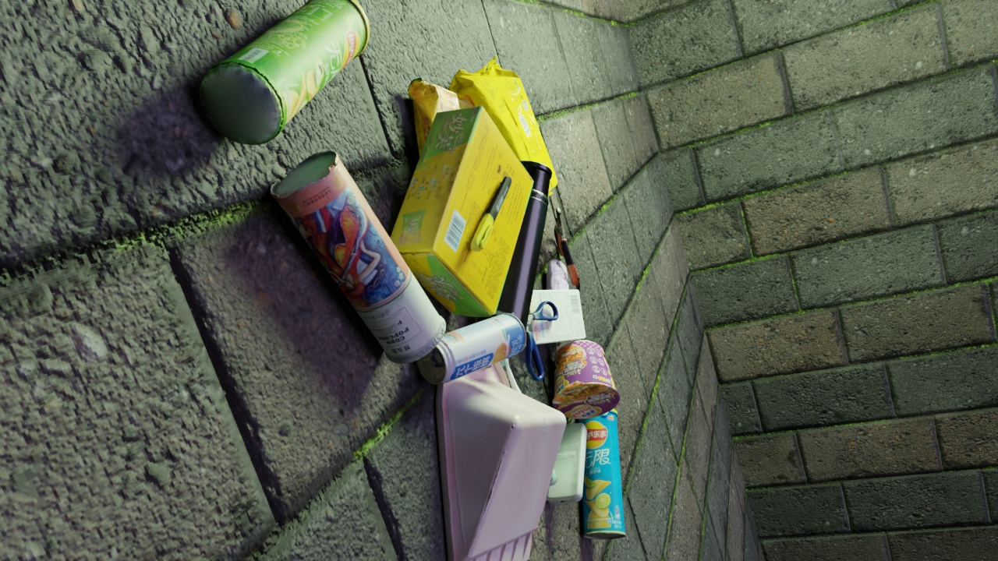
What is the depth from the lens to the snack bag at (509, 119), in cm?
109.1
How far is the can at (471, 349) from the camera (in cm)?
83.8
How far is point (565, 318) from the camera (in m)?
1.148
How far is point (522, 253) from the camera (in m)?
0.951
